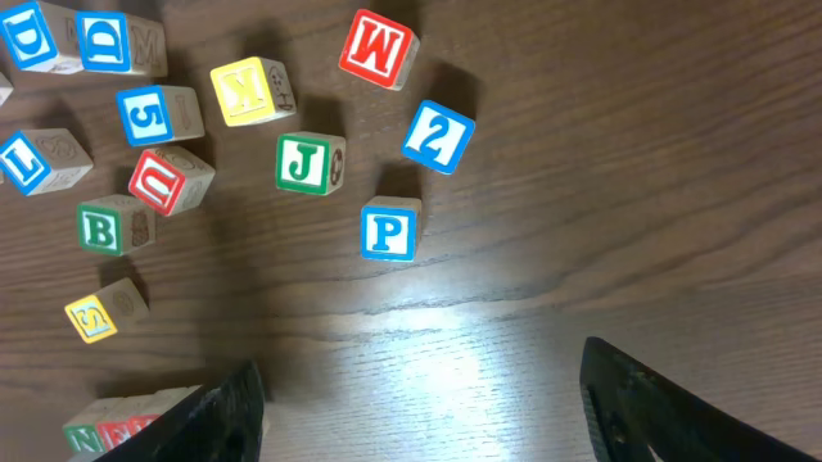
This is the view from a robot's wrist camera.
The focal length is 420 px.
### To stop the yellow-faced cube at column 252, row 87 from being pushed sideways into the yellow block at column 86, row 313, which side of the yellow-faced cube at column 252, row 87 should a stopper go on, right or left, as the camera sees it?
left

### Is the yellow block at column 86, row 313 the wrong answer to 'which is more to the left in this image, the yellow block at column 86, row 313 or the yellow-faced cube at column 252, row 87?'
no

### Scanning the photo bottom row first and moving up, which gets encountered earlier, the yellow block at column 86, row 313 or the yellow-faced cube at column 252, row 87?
the yellow block

